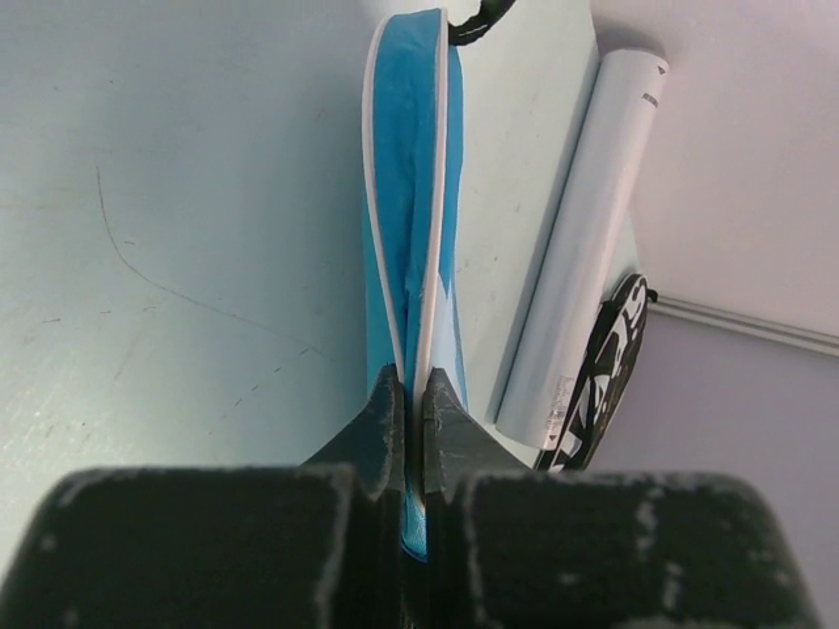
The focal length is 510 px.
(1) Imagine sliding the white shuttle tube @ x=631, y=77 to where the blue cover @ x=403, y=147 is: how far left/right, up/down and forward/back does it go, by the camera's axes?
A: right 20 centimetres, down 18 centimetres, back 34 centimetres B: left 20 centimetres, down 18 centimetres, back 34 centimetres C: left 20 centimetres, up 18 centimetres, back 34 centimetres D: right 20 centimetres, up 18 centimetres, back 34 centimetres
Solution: B
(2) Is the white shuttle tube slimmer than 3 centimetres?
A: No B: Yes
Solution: A
